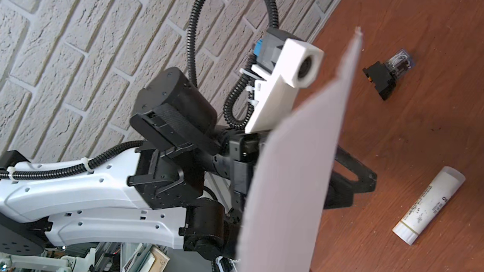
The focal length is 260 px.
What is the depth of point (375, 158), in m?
0.41
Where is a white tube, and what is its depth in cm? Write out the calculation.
Position in the image: (447, 182)
Endpoints: (401, 238), (456, 170)
Size in pixels = sqrt((456 - 401)^2 + (238 - 170)^2) = 87 px
Actual size: about 9.8 cm
Distance = focal length * actual size / size in pixels = 260 * 9.8 / 87 = 29.3 cm
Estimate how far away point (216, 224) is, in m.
0.43
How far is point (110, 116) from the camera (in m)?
0.61
